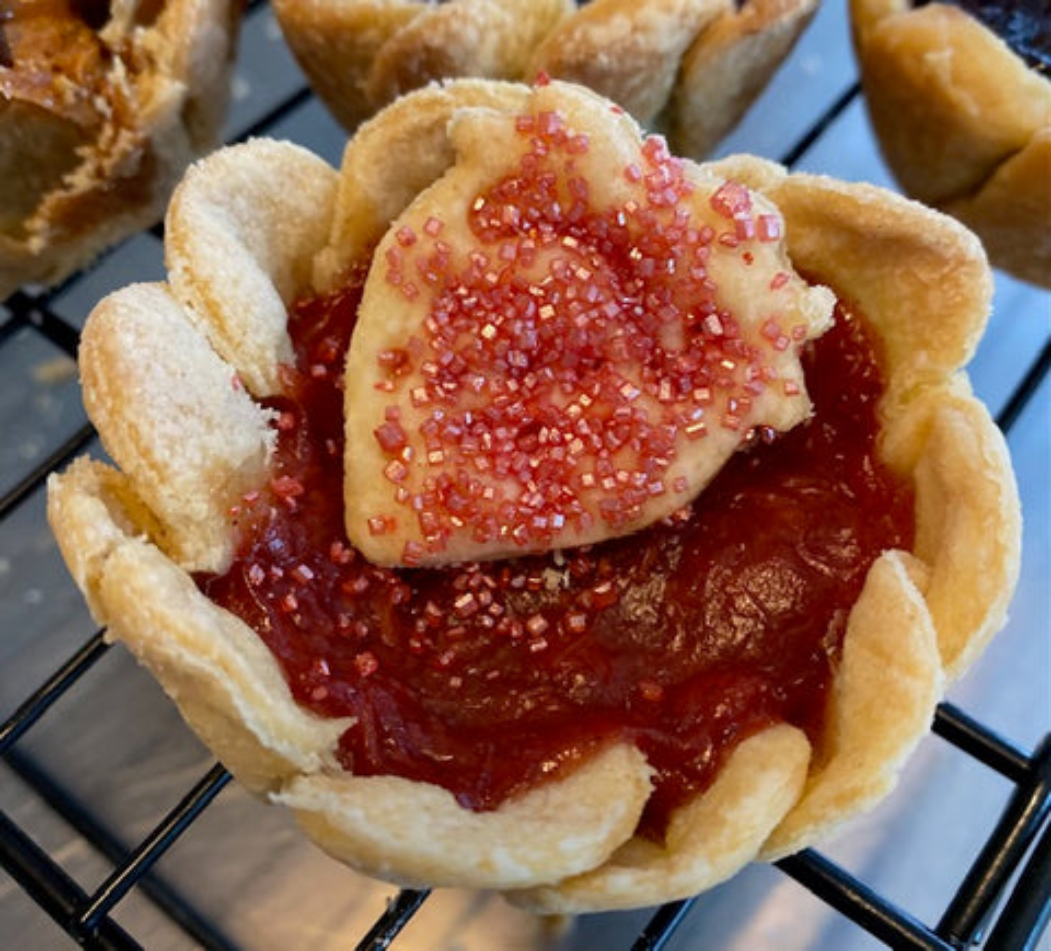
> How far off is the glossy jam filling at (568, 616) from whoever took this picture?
6.2 inches.
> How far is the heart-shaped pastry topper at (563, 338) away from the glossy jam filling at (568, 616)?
0.9 inches.
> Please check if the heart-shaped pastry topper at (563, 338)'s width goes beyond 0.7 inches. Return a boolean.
True
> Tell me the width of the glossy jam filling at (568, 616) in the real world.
2.2 inches.
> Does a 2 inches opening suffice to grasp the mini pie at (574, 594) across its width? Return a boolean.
False
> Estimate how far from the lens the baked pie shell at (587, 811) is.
5.8 inches.
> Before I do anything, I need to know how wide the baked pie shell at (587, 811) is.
2.9 inches.
